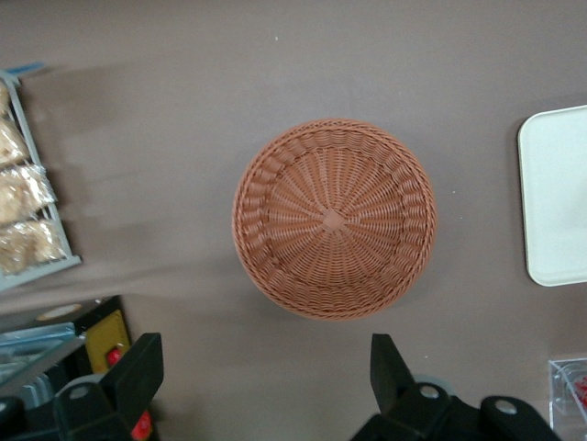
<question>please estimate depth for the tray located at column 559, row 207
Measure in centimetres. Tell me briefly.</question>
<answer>Somewhere near 54.0 centimetres.</answer>
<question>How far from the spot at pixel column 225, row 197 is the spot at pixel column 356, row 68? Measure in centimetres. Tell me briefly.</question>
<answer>28.2 centimetres</answer>
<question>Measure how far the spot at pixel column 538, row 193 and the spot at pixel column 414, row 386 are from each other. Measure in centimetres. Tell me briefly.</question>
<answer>Just about 55.4 centimetres.</answer>
